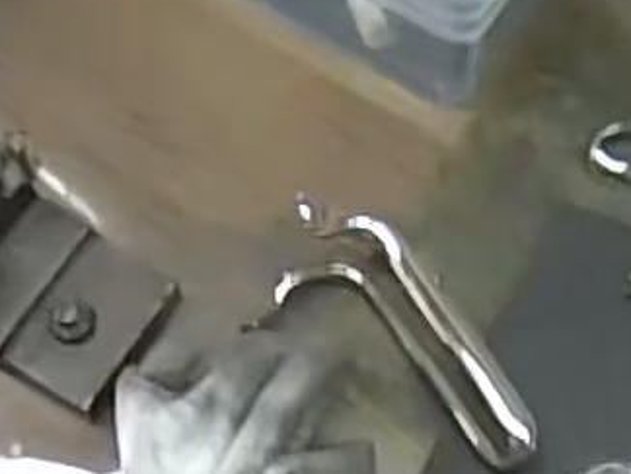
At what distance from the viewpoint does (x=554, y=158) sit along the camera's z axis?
1.814 ft

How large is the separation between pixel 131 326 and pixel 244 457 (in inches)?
3.60

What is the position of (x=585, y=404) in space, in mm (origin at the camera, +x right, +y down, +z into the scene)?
(108, 67, 494)

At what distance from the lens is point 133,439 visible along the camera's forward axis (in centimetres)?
43.6

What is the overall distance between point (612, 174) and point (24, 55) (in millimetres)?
271

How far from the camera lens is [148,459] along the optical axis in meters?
0.434

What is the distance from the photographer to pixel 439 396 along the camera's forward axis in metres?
0.491

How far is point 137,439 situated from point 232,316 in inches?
3.63

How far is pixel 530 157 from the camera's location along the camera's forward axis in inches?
21.78

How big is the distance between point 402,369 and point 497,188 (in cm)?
9.7

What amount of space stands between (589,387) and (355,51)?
186mm

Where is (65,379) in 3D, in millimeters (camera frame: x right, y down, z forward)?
(-96, 55, 494)

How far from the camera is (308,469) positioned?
445 mm

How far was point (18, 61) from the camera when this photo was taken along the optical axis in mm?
576

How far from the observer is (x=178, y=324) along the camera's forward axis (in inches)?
20.13

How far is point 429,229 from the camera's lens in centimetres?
53.3

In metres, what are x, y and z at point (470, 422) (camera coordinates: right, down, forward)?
(0.059, 0.070, 0.471)
